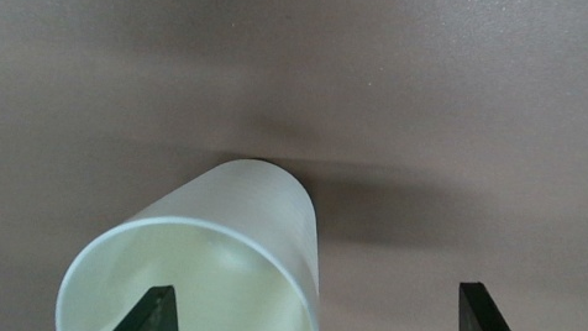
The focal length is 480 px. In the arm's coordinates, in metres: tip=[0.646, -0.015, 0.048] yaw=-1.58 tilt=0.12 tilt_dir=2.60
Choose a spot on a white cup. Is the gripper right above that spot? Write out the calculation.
White cup: at (235, 303)
Where the gripper would land: (317, 290)
Offset right in the picture ≈ -0.035 m
Offset up in the picture ≈ -0.019 m
Picture right, in the arm's axes = (cos(yaw), sin(yaw)) = (cos(-1.58), sin(-1.58)) = (-0.009, -1.000)
Picture up, in the arm's axes = (-sin(yaw), cos(yaw)) = (1.000, -0.009)
Move = offset right · picture right + offset up · picture up = -0.035 · (-0.009, -1.000) + (-0.019) · (1.000, -0.009) = (-0.019, 0.035) m
New position = tip + move = (0.646, -0.015) + (-0.019, 0.035) = (0.627, 0.020) m
Length of the move = √((-0.019)² + 0.035²) = 0.040 m
Lined up (within 0.02 m)? 0.040 ≥ 0.02, so no
